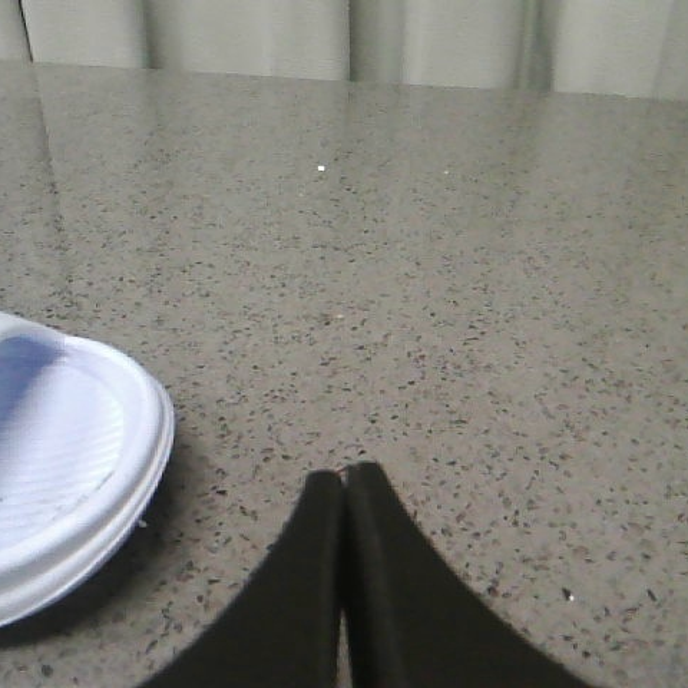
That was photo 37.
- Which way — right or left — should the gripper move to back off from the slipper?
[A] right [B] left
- [A]
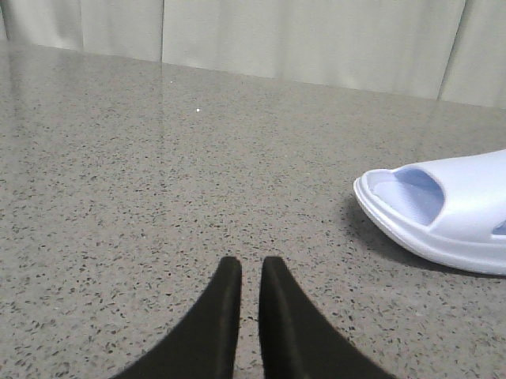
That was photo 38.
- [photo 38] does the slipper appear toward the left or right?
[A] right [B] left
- [A]
